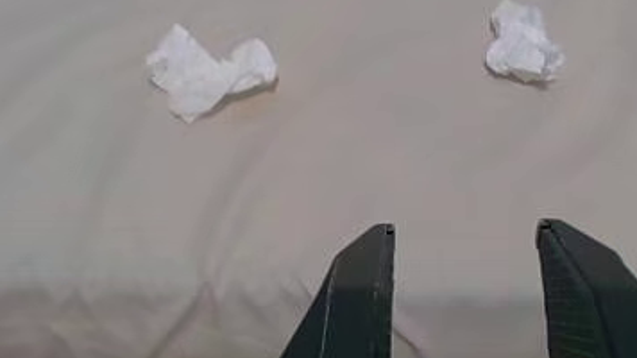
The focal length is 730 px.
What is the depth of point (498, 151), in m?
0.36
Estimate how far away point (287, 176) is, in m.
0.36
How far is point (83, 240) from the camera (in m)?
0.34
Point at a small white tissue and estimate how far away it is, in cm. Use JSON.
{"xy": [523, 54], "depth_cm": 39.7}
